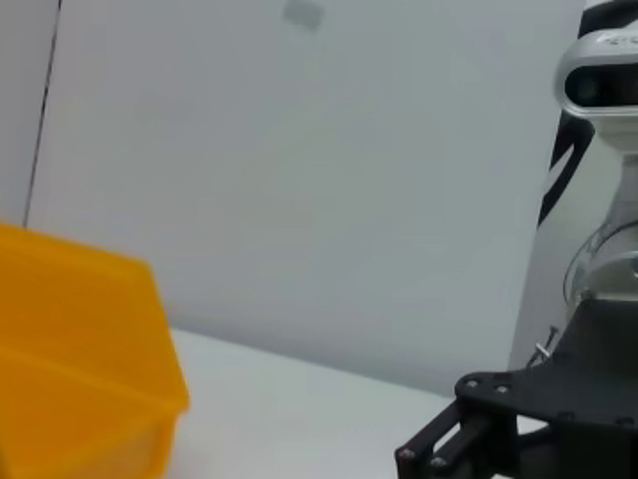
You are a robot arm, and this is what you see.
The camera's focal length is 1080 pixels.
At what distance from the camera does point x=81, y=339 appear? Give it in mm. 524 mm
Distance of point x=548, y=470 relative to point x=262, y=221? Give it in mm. 552 mm
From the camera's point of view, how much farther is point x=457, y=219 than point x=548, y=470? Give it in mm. 511 mm
